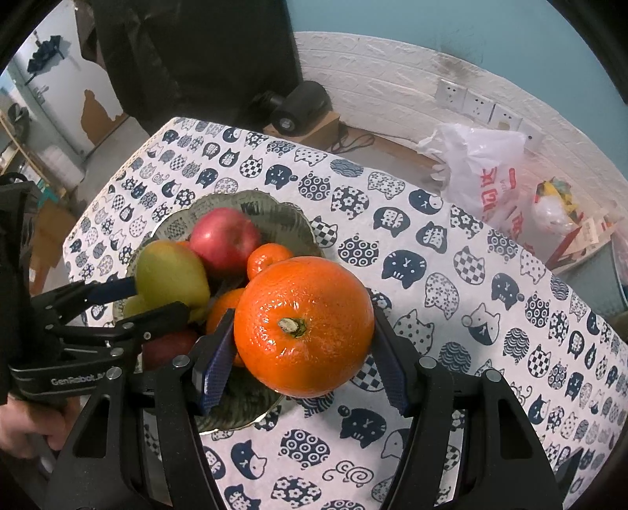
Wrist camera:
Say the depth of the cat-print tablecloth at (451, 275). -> approximately 19.6 cm
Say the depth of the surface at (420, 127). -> approximately 63.1 cm
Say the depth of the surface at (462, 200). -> approximately 51.5 cm
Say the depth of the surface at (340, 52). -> approximately 56.7 cm
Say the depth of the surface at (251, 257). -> approximately 20.9 cm
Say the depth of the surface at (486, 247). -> approximately 19.8 cm
